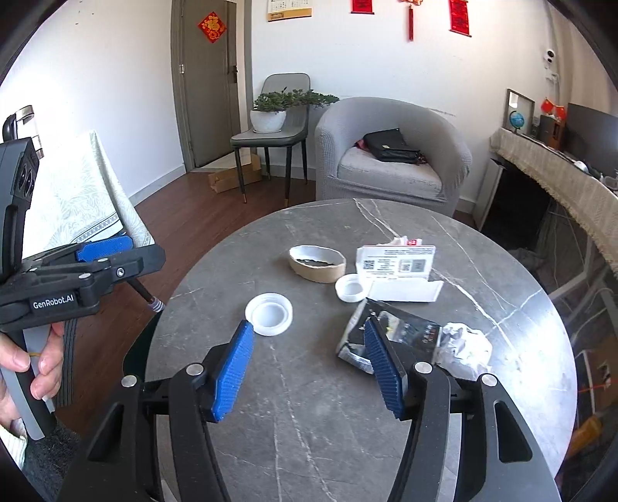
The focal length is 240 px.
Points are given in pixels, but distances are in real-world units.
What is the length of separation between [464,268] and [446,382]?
0.800ft

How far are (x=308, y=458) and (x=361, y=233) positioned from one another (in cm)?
26.1

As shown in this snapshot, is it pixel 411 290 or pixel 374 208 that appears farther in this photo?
pixel 374 208

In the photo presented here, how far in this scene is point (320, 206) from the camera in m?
0.357

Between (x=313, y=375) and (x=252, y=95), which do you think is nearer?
(x=313, y=375)

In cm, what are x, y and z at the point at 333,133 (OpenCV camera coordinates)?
(10.3, -52.9, 88.5)

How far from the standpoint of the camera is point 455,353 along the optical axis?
0.131m

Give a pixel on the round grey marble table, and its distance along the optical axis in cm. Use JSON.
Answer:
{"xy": [309, 406], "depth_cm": 14.6}

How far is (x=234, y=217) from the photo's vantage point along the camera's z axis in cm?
133.8

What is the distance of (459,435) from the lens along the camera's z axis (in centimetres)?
11.4

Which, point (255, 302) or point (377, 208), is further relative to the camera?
point (377, 208)

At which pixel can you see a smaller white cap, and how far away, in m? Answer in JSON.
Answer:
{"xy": [350, 289], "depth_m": 0.222}

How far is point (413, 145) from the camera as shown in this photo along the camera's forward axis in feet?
3.677

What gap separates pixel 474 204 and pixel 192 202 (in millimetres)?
2025

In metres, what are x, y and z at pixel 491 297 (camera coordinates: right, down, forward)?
(0.213, 0.044, 0.213)

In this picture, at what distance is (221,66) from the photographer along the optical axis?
5.839ft

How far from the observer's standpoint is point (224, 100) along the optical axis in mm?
2078

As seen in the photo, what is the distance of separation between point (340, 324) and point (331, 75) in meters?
1.597

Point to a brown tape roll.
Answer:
(318, 263)

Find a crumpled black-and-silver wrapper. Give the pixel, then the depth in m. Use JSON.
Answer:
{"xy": [402, 332], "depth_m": 0.168}

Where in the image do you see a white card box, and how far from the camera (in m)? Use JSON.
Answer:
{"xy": [400, 270], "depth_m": 0.222}

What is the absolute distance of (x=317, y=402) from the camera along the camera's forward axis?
14.8 centimetres

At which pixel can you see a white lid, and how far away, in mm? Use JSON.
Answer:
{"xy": [269, 308], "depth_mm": 211}
